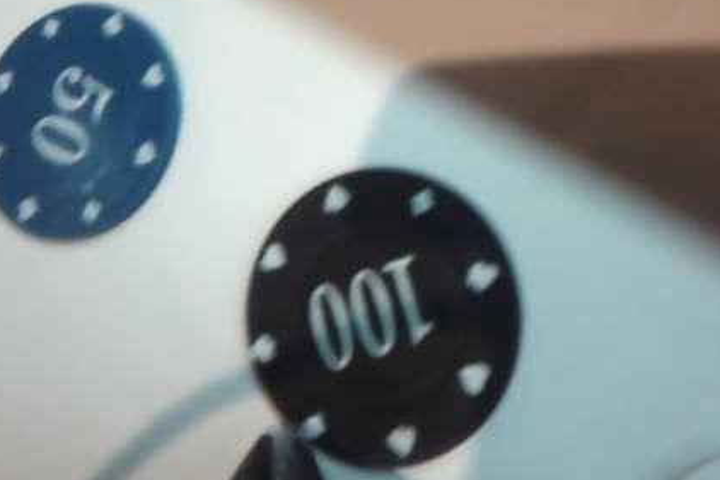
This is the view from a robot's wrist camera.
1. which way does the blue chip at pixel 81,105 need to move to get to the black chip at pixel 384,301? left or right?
Right.
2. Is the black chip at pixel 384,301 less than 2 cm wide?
No.
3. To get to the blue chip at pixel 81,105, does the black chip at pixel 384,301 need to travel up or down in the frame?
Up.
